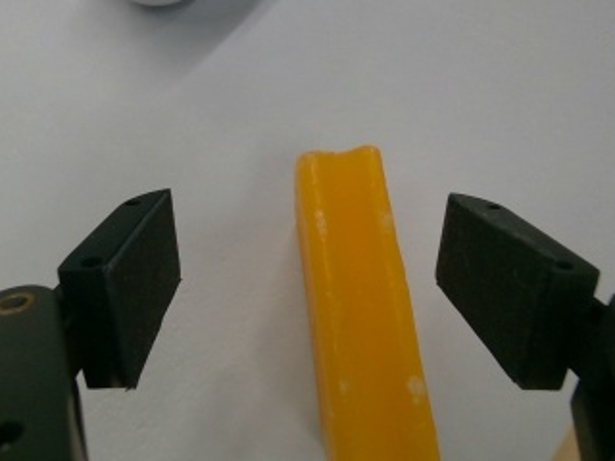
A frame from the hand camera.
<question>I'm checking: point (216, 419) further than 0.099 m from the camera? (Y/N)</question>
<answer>Y</answer>
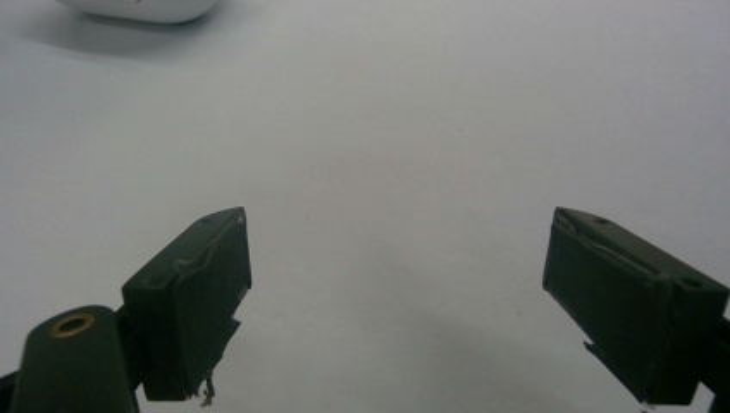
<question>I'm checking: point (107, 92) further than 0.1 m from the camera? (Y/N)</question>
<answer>Y</answer>
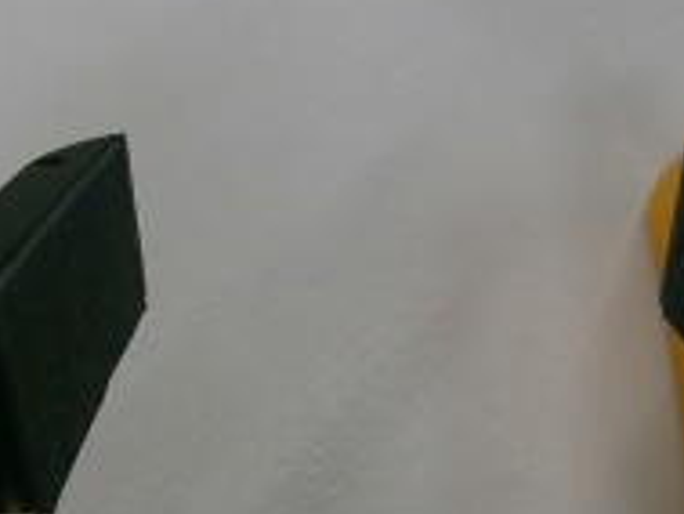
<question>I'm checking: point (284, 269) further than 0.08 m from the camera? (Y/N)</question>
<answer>Y</answer>
